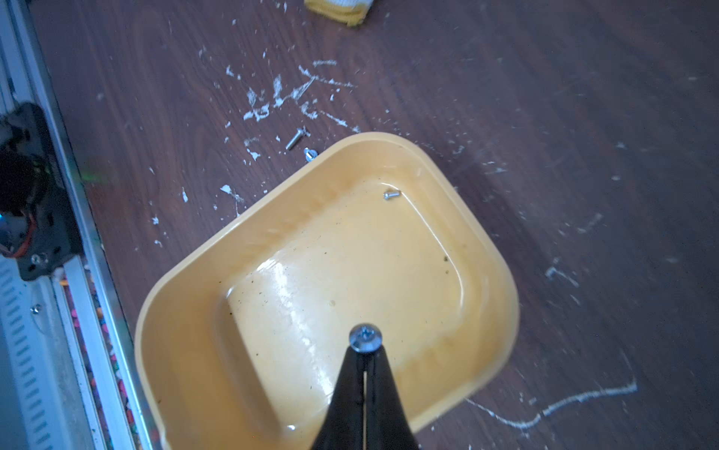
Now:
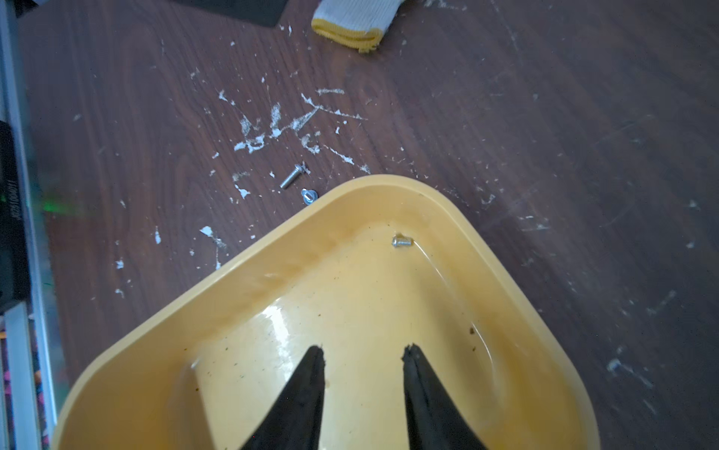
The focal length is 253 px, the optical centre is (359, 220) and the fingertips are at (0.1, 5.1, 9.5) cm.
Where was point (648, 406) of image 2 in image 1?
[574, 299]
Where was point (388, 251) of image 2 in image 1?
[380, 201]
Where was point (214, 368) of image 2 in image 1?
[243, 297]
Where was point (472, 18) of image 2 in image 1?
out of view
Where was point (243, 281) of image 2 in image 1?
[262, 225]
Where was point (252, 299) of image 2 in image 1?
[270, 241]
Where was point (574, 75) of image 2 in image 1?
[532, 39]
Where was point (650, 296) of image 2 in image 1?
[581, 219]
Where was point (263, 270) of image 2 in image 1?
[277, 216]
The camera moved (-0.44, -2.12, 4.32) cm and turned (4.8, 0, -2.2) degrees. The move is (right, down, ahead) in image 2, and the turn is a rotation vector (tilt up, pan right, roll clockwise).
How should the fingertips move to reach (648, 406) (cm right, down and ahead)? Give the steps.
Match in image 1: (574, 299)
Lens distortion: small
Corrected for the turn = (574, 299) rotated by (-4.8, 0, 2.2) degrees = (577, 332)
Disparity in y = 332 − 406 = -74 px
Pixels from centre = 332 − 220 = 112 px
Depth = (focal length × move down − pixels from centre × move ahead) / disparity = (253 × (-2.12) − 112 × 4.32) / (-74) = (-536.36 − 483.84) / (-74) = -1020.2 / (-74) = 13.8 cm
Right of the camera ≈ 15.8 cm
Down from the camera ≈ 9.5 cm
From the fingertips = (right, down, depth) − fingertips = (15.8, 9.5, 13.8) − (0.1, 5.1, 9.5) = (15.7, 4.4, 4.3) cm
Is that point where the fingertips would close? no
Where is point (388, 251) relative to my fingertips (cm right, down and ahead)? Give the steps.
Match in image 1: (380, 201)
Lens distortion: small, but non-square pixels can throw off triangulation
Depth ≈ 18.6 cm
Right of the camera ≈ 2.1 cm
Down from the camera ≈ 2.1 cm
From the fingertips = (right, down, depth) − fingertips = (2.1, 2.1, 18.6) − (0.1, 5.1, 9.5) = (2.0, -3.0, 9.1) cm
Is that point where the fingertips would close? no
